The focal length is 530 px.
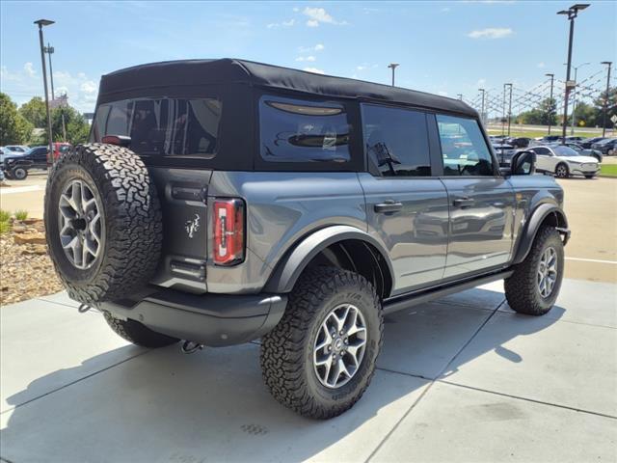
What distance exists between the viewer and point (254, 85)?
280cm

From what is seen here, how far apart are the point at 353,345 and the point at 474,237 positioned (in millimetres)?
1552

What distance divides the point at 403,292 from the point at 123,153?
2.07 metres

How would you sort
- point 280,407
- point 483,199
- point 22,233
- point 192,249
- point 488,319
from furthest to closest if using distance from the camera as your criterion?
1. point 22,233
2. point 488,319
3. point 483,199
4. point 280,407
5. point 192,249

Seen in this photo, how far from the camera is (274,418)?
3189 mm

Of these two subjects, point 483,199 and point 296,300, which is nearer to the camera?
point 296,300

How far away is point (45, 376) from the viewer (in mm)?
3770

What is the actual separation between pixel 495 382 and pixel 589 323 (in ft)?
5.95

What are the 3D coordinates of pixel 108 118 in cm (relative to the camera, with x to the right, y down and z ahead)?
(-135, -76, 359)

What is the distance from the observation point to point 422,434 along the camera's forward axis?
117 inches

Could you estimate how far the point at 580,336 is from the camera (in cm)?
457

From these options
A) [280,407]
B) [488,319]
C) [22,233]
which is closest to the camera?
[280,407]

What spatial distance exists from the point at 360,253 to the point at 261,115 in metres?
1.14

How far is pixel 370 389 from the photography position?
3.56 meters

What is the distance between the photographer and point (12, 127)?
151 feet

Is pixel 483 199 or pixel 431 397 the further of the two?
pixel 483 199

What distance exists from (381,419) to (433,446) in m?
0.38

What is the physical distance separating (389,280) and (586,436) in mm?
1420

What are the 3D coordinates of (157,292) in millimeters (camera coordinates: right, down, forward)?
(-809, 328, 2861)

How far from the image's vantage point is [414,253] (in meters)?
3.63

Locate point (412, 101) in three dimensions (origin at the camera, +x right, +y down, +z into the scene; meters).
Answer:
(0.74, -0.93, 3.82)

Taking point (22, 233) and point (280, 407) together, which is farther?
point (22, 233)

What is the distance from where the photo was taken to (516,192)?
467 cm
